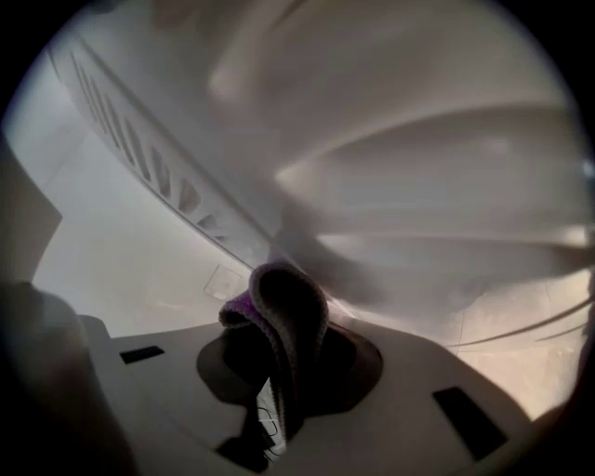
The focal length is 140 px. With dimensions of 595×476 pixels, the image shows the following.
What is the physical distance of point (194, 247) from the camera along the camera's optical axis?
12.17 inches

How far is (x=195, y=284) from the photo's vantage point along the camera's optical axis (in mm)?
308

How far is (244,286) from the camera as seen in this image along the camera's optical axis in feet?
1.34

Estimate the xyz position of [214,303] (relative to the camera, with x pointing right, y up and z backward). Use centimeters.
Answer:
(-23.1, -18.3, -34.0)

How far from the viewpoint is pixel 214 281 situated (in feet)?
1.13

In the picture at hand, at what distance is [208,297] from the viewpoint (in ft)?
1.08

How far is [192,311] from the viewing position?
296 mm

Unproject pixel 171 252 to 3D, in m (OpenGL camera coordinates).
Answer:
(-0.297, -0.033, -0.268)

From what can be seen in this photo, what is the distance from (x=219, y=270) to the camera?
0.36 m

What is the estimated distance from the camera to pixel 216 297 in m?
0.34

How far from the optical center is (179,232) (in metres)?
0.28

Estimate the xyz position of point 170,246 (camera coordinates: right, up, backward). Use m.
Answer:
(-0.298, -0.020, -0.266)
